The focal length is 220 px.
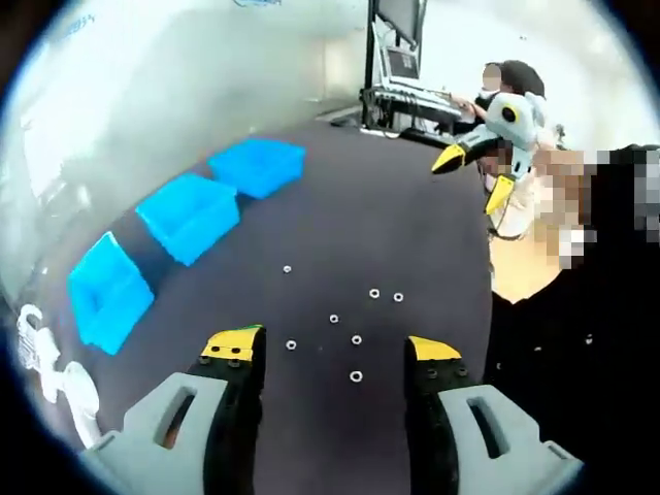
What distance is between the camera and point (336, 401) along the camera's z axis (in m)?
0.142

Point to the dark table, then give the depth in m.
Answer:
[392, 206], 0.336 m

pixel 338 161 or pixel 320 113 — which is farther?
pixel 320 113

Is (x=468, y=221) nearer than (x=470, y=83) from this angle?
Yes

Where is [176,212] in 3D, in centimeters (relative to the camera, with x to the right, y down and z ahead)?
(-28.8, -4.8, 31.7)

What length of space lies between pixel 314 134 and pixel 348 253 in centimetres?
49.1

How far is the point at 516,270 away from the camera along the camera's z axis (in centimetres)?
111.7

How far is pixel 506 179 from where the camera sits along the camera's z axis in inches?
7.63

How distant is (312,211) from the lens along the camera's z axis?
1.057ft

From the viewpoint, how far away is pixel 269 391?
0.146 m

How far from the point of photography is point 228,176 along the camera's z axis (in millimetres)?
362

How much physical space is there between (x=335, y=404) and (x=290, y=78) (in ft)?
3.059

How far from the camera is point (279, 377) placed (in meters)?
0.156

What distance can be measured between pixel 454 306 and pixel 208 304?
268 millimetres

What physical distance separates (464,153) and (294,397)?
0.331 m

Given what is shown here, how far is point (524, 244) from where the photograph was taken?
128.5 centimetres

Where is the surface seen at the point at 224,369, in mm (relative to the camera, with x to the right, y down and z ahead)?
(-43, 50, 65)
